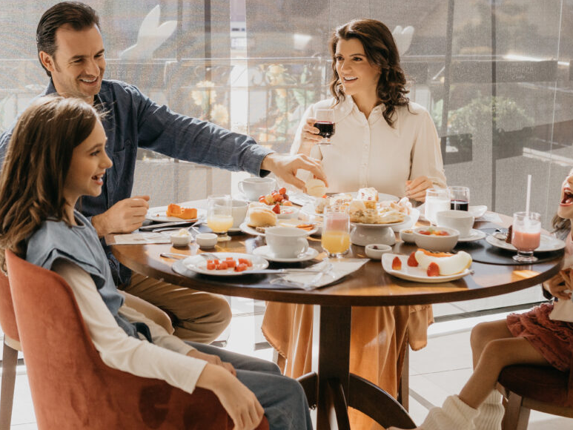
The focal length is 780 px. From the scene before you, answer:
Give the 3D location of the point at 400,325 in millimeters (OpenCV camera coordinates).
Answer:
(369, 358, 2509)

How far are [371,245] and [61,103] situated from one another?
82cm

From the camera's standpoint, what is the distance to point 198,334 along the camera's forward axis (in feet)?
8.03

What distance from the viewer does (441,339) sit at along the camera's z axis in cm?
345

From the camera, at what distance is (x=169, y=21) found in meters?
3.05

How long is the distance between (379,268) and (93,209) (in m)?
1.00

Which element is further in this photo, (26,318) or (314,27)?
(314,27)

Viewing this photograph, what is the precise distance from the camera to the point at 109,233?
202 centimetres

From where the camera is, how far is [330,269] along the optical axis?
1733mm

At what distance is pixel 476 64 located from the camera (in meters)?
3.63

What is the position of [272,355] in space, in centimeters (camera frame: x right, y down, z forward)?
(-6, 56, 308)

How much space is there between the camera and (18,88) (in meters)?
2.95

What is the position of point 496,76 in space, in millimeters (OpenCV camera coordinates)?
(999, -658, 3678)

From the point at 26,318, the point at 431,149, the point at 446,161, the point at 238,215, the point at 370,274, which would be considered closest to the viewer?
the point at 26,318

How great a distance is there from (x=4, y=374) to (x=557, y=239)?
5.27 ft

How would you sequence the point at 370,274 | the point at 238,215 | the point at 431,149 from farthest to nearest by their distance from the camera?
the point at 431,149, the point at 238,215, the point at 370,274

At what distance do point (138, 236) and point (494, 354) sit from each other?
37.3 inches

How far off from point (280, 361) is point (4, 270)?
1278mm

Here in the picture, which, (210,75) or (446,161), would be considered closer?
(210,75)

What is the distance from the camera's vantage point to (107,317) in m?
1.42

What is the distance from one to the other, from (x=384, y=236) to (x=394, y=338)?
64cm

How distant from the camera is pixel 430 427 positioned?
6.24 ft
